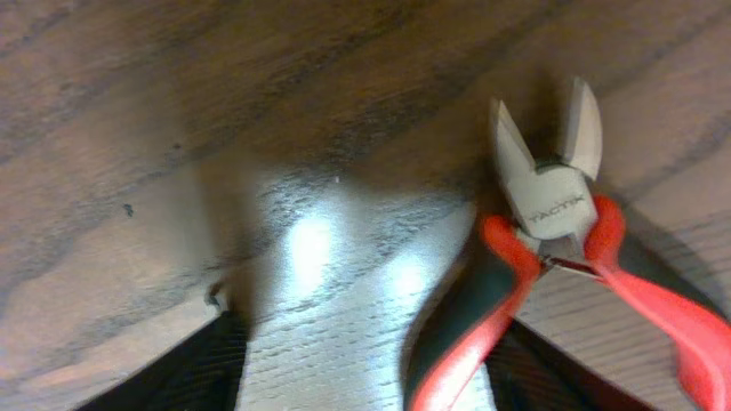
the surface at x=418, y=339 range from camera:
4 inches.
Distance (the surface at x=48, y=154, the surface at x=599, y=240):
4 inches.
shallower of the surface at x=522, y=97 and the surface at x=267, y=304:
The surface at x=522, y=97.
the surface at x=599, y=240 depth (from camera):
3 inches.
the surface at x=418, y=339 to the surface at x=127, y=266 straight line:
3 inches.
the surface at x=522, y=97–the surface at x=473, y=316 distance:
2 inches.
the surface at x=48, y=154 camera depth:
3 inches.
